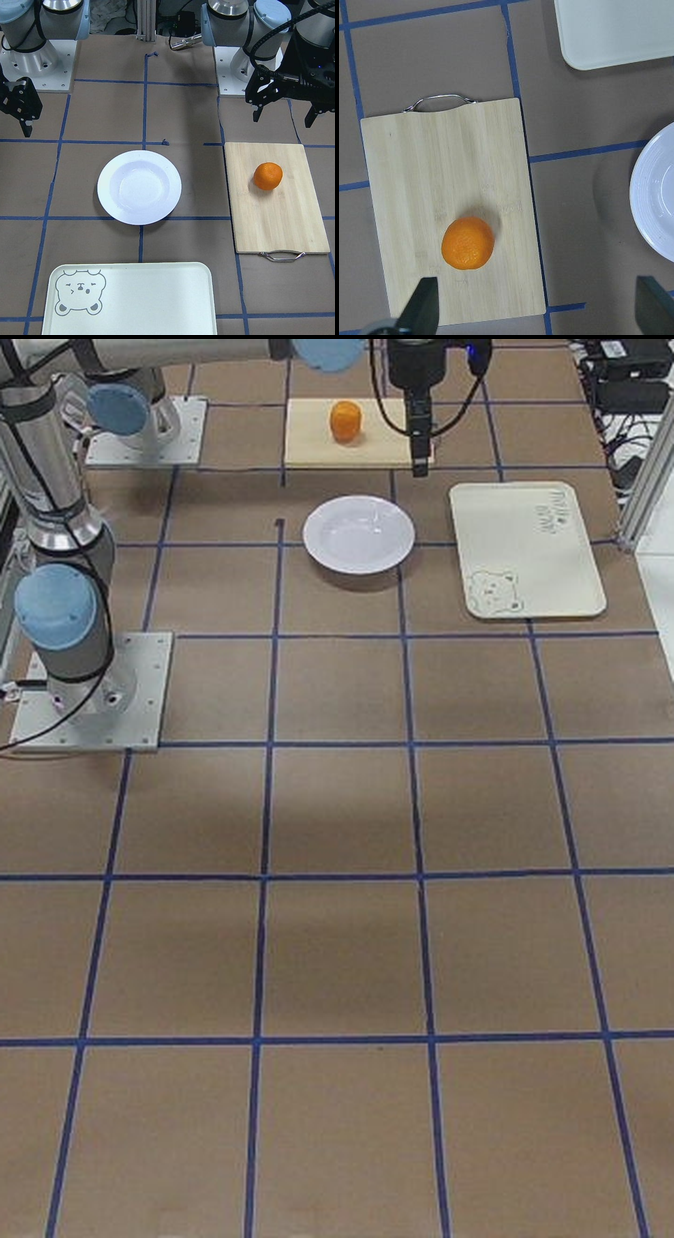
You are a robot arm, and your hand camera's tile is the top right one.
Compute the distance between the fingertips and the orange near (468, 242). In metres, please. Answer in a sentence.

The separation between the fingertips and the orange near (468, 242) measures 0.271 meters.

